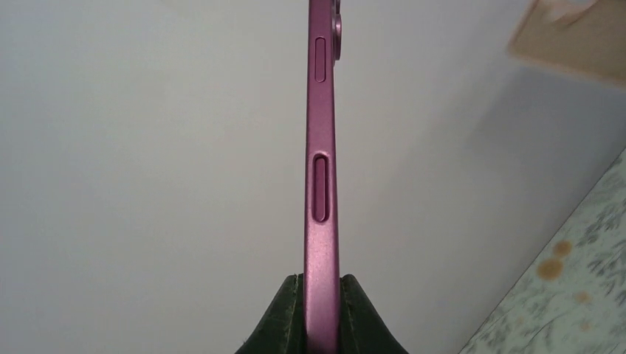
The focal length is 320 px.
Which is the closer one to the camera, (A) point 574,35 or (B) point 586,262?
(A) point 574,35

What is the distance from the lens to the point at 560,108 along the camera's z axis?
51.3 centimetres

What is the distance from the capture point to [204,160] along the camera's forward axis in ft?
1.535

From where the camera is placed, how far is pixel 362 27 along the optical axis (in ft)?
1.502

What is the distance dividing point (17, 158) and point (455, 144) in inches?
25.04

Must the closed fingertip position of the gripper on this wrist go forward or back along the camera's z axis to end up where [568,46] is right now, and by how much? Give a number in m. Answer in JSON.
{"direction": "forward", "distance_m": 0.182}

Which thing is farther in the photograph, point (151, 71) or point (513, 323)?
point (513, 323)

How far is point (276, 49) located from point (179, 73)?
0.141 m

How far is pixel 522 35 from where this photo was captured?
288 millimetres

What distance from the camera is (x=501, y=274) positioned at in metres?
0.545

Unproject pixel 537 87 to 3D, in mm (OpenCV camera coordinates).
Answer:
(355, -141, 503)

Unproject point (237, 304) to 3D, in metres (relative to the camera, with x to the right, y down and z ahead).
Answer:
(-0.121, 0.203, 0.501)

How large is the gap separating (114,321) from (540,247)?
0.707 m

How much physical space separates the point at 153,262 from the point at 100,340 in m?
0.152

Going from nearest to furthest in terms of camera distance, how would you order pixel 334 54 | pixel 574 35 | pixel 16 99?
pixel 334 54 → pixel 574 35 → pixel 16 99

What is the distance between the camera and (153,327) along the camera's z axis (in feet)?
1.618

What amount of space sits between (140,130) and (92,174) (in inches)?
3.70

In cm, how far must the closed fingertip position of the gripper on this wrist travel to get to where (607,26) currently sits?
32.6

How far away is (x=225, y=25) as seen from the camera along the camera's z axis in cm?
44.5

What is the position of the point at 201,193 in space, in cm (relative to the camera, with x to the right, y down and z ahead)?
(-16.7, 2.6, 47.4)

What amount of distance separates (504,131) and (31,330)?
0.787 metres

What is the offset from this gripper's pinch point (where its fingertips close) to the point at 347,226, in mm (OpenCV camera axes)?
(49, 43, 403)

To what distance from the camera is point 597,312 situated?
41.7cm

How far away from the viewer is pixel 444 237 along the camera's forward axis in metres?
0.520

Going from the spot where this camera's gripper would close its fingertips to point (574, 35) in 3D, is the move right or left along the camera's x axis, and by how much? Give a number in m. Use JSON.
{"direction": "right", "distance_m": 0.221}

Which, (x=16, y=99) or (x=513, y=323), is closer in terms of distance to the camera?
(x=16, y=99)

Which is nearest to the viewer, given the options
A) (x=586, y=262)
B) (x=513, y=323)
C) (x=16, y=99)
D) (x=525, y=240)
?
(x=16, y=99)
